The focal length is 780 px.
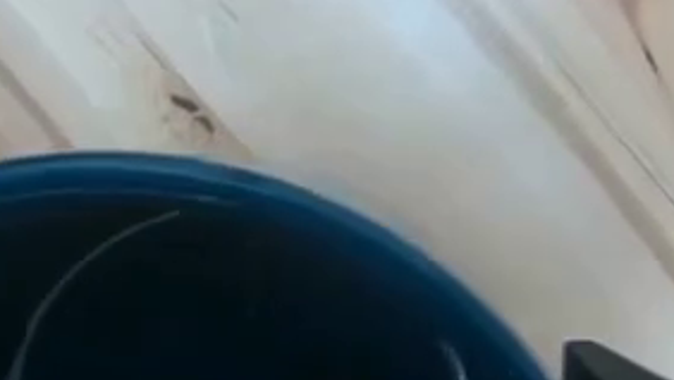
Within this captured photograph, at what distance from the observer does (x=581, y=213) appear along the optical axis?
6.24 inches

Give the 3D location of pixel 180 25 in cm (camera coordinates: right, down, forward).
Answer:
(-3.2, -3.3, 16.3)

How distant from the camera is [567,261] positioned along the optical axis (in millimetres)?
159

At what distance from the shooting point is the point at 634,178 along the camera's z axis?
0.518 ft

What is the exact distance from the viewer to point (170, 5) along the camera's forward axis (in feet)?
0.537

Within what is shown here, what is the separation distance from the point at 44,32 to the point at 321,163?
0.206 ft

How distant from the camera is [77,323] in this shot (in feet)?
0.484

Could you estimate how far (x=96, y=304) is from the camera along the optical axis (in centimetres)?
14.8

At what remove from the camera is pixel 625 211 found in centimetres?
15.8

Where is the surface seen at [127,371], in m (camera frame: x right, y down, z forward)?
(-0.041, 0.036, 0.153)

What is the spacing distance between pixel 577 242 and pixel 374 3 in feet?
0.213

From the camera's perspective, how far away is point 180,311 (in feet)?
0.500

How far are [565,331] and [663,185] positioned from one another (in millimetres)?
37

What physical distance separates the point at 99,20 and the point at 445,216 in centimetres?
8.2

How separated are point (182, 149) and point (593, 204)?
86 millimetres

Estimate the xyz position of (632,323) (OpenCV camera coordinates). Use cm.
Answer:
(6.2, 2.8, 15.8)

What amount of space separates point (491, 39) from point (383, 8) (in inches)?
0.90

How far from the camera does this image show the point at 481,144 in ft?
0.524
